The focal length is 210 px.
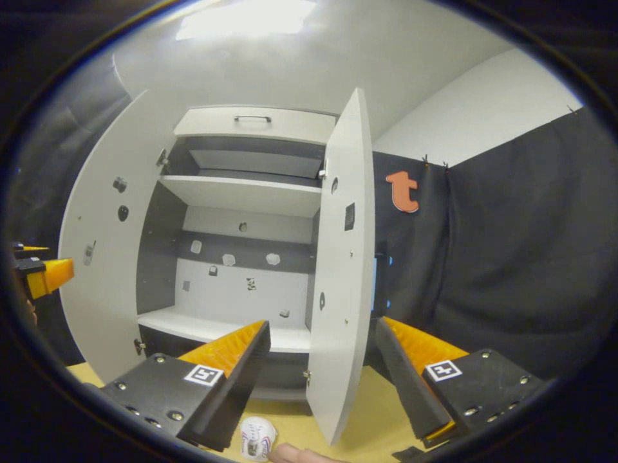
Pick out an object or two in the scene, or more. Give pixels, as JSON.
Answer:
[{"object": "yellow floor", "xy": [377, 417]}]

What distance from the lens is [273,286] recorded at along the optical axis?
751mm

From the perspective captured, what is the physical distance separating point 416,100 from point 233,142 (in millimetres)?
2152

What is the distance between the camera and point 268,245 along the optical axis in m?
0.79

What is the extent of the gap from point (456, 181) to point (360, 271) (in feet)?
4.16

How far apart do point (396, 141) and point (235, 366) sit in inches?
97.43

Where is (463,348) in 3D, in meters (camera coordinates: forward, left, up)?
(0.685, -0.805, -0.704)

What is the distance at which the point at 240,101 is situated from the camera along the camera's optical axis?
1.71m

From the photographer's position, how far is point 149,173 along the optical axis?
43.0cm

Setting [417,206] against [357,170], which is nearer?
[357,170]

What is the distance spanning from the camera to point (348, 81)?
4.950 feet

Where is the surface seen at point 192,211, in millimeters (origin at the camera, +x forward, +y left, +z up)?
(744, 478, 93)

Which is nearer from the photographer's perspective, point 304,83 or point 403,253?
point 403,253

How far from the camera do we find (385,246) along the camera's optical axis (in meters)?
1.01

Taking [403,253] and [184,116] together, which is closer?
[184,116]

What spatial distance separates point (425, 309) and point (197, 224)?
4.133ft

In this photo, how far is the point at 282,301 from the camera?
74.0 cm

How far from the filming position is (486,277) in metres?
0.71
